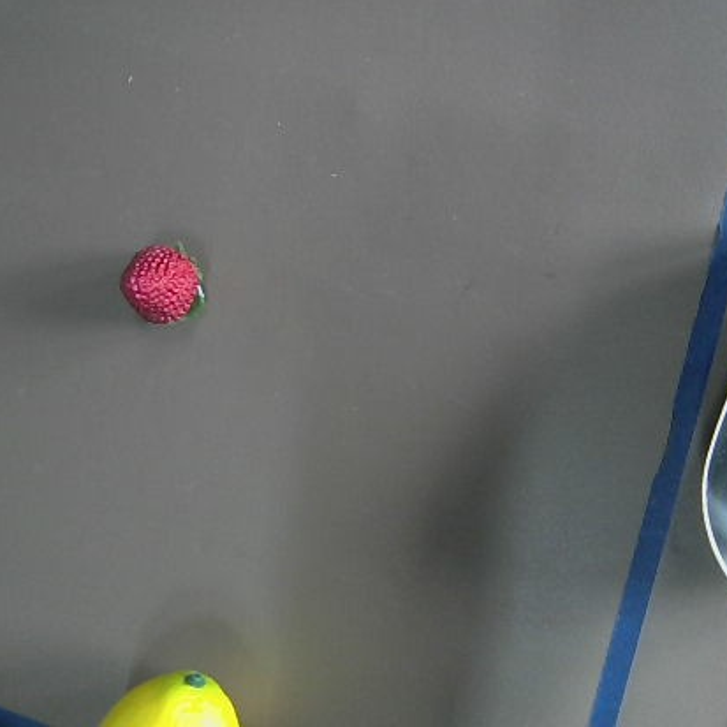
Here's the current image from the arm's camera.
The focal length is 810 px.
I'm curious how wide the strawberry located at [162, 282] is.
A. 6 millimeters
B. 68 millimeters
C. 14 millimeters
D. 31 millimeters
D

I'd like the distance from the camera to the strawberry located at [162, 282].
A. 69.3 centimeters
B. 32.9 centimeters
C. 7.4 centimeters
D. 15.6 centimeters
B

